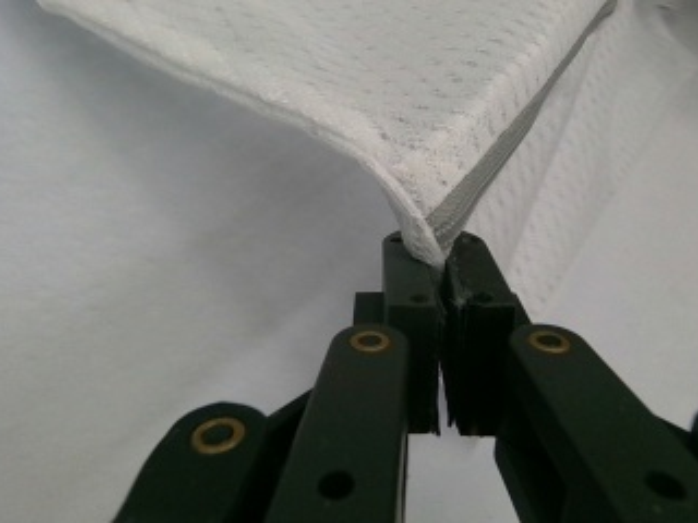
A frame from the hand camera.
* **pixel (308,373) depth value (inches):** 5.0
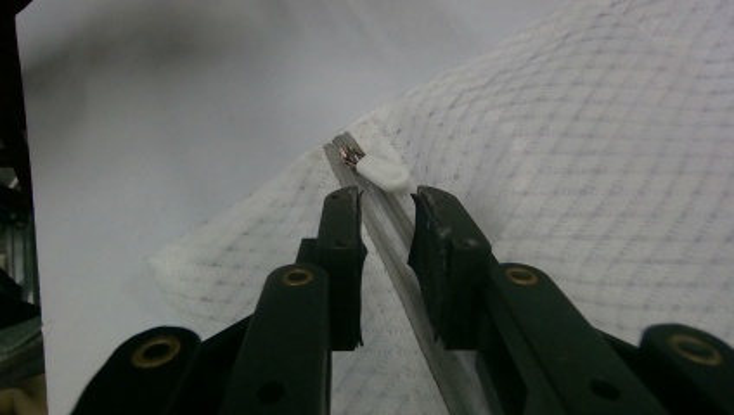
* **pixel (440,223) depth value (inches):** 3.1
